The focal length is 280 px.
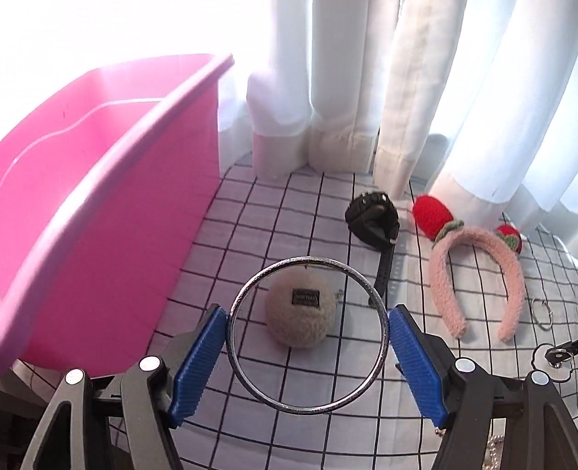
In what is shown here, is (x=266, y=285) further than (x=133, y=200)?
Yes

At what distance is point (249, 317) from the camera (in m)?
0.271

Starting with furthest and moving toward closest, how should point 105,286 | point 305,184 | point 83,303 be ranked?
point 305,184, point 105,286, point 83,303

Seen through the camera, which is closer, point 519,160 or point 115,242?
point 115,242

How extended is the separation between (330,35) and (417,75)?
10.7cm

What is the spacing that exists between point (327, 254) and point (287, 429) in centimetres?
19.5

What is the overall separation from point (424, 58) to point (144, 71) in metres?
0.331

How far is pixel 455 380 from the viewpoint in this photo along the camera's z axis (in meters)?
0.063

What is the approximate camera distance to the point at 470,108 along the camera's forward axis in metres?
0.292

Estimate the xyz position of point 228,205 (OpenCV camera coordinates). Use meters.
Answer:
(-0.080, -0.038, 0.364)

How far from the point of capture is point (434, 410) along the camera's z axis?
0.060 metres

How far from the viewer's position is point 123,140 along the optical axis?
14.2 centimetres

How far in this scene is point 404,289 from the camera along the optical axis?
295 mm

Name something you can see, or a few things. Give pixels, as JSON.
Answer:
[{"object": "large silver bangle", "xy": [308, 408]}]

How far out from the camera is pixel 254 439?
0.196m

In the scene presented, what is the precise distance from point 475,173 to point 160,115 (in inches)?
13.45

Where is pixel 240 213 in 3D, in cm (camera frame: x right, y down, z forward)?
(-6.2, -2.8, 35.6)

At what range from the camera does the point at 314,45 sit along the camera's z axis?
0.899ft
